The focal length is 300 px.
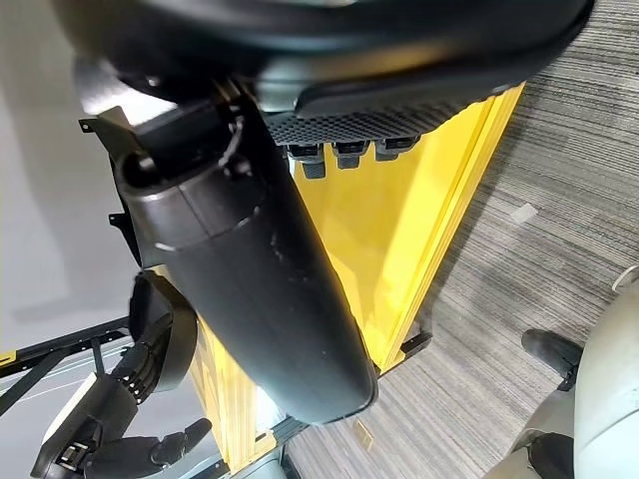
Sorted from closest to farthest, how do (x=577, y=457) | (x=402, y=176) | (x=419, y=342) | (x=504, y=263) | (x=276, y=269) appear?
1. (x=276, y=269)
2. (x=577, y=457)
3. (x=402, y=176)
4. (x=504, y=263)
5. (x=419, y=342)

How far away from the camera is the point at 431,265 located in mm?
518

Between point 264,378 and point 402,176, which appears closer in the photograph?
point 264,378

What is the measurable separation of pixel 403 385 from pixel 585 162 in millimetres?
782

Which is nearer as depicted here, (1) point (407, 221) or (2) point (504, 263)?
(1) point (407, 221)

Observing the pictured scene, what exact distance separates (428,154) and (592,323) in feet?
1.475

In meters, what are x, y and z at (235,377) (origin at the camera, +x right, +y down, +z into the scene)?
(-0.110, 0.169, 0.397)

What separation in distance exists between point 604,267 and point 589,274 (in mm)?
25

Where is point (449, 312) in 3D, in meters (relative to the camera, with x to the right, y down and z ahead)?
(0.339, 0.166, 0.784)

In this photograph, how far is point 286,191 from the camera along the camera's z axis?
0.197 ft

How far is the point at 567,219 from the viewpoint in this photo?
0.547 meters

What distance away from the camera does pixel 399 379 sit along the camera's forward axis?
3.279 ft

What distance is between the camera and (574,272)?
1.826 feet

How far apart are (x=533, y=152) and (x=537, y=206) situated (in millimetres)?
101

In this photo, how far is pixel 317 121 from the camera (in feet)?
0.229

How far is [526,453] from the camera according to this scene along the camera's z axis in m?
0.374

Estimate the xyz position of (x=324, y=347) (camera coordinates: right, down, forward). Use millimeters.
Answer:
(2, 25, 77)

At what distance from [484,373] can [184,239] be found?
87.5 cm

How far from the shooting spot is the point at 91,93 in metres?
0.048

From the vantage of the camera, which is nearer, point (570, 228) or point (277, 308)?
point (277, 308)

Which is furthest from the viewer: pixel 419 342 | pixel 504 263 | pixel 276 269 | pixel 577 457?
pixel 419 342

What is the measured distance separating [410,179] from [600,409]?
0.369 m

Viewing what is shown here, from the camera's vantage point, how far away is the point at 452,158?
424 millimetres
